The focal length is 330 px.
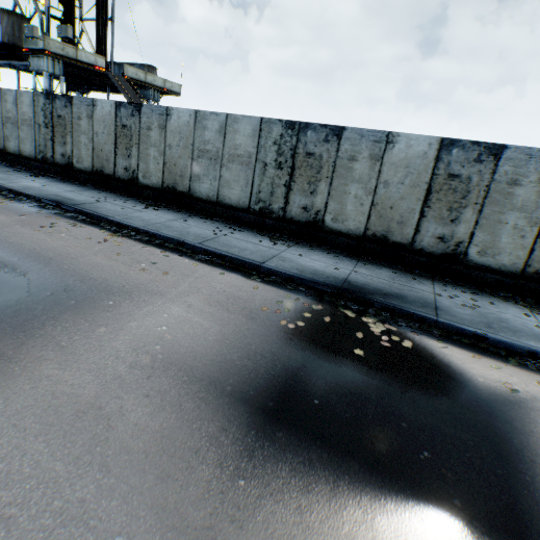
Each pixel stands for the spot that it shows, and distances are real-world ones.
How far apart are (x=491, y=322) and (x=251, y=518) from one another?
6.10 m

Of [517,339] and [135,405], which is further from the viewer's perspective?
[517,339]

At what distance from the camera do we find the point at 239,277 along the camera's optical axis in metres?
7.32

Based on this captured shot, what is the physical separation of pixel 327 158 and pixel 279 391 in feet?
23.3

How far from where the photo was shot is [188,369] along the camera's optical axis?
423 centimetres

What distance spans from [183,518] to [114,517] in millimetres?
509

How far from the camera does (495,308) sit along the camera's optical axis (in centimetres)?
761

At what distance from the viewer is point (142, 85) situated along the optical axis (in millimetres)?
26524

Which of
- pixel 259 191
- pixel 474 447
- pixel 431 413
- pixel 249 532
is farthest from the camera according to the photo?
pixel 259 191

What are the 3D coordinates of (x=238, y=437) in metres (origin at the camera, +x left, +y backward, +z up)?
(0.33, -3.46, -1.66)

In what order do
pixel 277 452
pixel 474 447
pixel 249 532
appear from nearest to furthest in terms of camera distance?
pixel 249 532
pixel 277 452
pixel 474 447

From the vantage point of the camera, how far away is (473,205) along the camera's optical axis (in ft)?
27.4

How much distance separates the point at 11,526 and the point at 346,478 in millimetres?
2684

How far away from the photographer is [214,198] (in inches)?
438

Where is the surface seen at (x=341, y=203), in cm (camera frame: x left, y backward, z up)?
(-202, -954, 193)

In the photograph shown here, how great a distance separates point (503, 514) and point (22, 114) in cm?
1930

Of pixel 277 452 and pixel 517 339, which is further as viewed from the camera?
pixel 517 339

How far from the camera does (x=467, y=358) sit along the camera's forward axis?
5772 millimetres

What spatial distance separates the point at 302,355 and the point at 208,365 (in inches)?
55.1

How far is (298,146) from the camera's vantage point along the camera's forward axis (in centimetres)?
957

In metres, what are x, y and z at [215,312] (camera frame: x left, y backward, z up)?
(0.94, -5.69, -0.71)

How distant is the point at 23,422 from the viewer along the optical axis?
3.11 m
